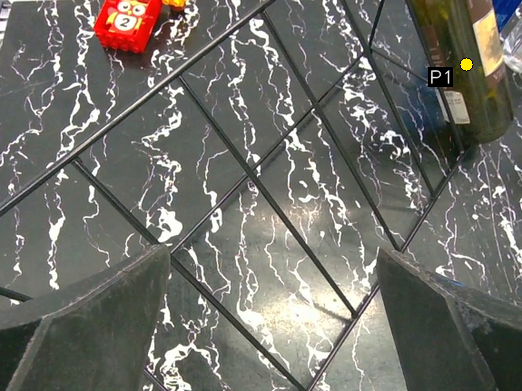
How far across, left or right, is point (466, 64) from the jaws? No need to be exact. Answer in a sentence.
The left/right displacement of point (466, 64) relative to the tool tip is 204mm right.
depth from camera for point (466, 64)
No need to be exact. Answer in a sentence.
The z-distance from the camera to point (466, 64) is 378mm.
